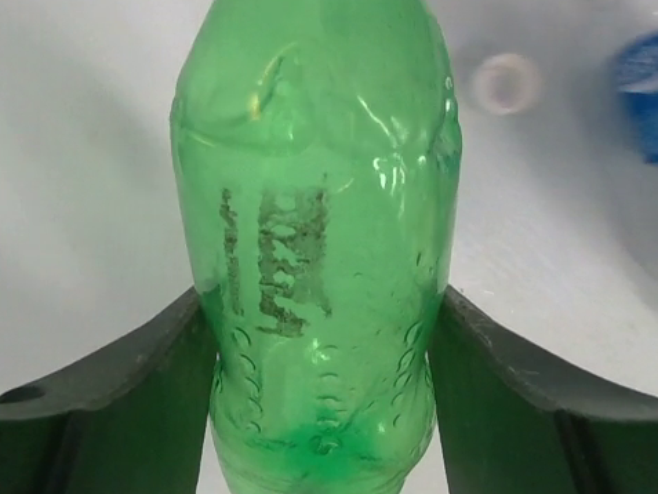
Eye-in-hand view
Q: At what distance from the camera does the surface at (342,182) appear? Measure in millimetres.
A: 94 millimetres
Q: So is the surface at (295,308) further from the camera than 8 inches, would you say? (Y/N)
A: N
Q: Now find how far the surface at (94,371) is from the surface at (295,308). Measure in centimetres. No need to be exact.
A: 4 centimetres
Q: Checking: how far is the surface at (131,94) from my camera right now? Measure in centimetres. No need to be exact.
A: 27 centimetres
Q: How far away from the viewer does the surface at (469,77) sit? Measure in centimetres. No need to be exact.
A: 29 centimetres
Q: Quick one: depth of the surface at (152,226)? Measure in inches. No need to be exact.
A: 11 inches
